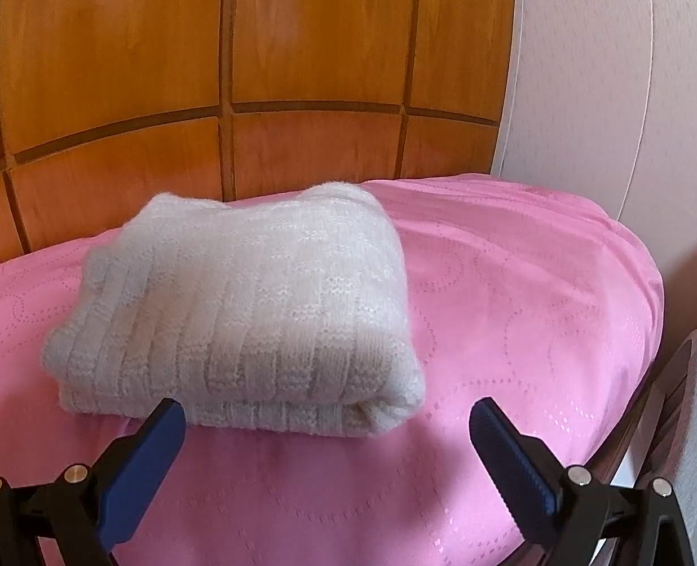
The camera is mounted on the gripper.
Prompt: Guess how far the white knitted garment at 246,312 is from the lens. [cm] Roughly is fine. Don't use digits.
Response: seventeen centimetres

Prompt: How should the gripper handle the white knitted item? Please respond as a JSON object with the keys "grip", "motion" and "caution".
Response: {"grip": "gentle but secure, taking in several layers", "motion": "lift slowly and keep it level", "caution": "avoid snagging or stretching the knit"}

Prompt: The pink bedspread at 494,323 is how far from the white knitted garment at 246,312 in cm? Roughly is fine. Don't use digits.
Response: twenty-two centimetres

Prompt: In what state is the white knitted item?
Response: Folded into a bundle.

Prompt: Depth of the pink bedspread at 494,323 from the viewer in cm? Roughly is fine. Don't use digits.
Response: thirty centimetres

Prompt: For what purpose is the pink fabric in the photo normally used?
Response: Covering a bed or mattress.

